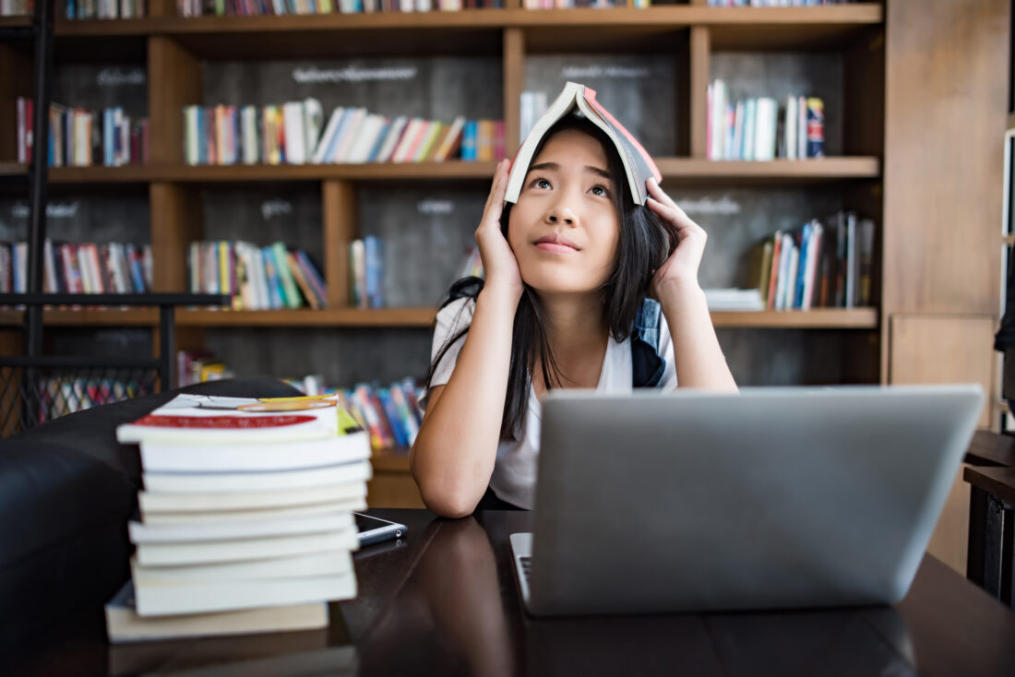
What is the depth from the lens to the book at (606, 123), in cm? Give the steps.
Edges: (508, 176), (661, 176)
True size across the view ≈ 18.0 cm
Size in the image = 661 - 508 = 153 px
Focal length ≈ 790 px
Depth = focal length × true size / size in the image = 790 × 18.0 / 153 = 92.9 cm
